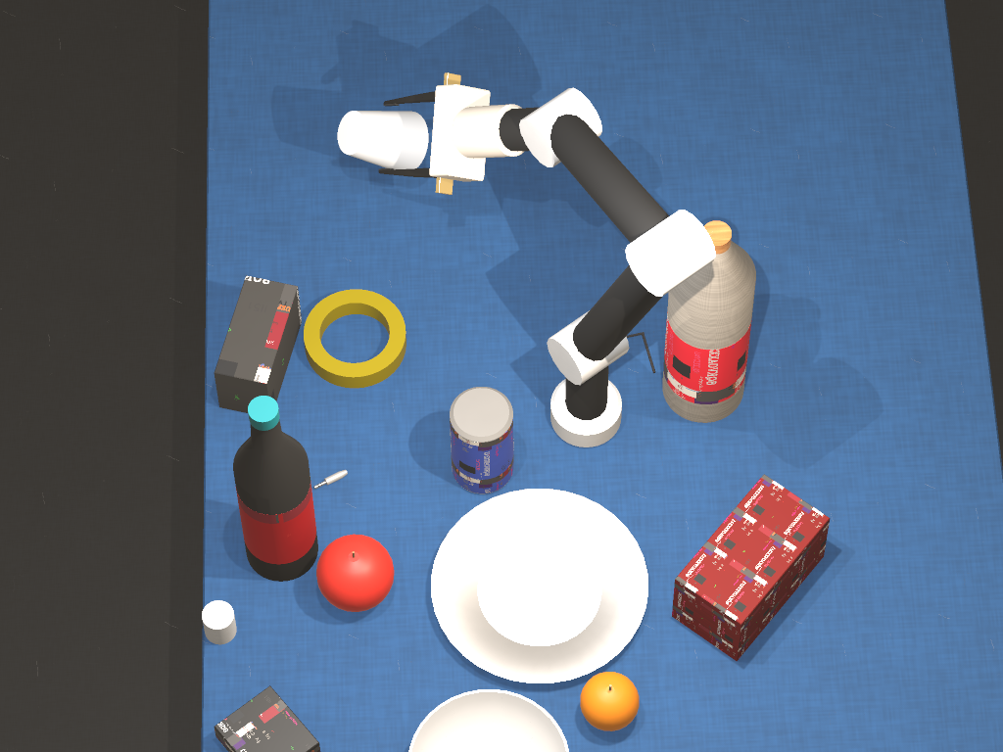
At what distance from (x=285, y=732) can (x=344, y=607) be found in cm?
14.9

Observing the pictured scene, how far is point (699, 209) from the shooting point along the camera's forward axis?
12.535ft

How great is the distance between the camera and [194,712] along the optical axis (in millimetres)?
4242

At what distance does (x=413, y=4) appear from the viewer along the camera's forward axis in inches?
156.03

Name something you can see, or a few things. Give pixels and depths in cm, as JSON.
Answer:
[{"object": "cup", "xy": [384, 137], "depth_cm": 368.9}, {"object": "bottle", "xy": [274, 497], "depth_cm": 343.3}]

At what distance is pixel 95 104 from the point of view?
184.87 inches

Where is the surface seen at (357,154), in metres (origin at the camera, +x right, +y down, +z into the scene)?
(-0.155, -0.238, 3.688)

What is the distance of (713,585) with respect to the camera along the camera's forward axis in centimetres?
348.9

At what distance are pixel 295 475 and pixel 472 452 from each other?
22.1cm

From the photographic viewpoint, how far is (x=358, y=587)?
3519 millimetres

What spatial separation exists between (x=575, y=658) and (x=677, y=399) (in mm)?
317

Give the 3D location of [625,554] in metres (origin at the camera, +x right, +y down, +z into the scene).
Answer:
(0.130, 0.187, 3.591)

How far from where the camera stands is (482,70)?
12.850 ft

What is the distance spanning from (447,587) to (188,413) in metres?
0.96

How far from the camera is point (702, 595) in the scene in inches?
137.14

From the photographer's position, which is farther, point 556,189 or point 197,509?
point 197,509

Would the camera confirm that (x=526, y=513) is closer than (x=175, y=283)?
Yes

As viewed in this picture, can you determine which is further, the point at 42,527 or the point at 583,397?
the point at 42,527
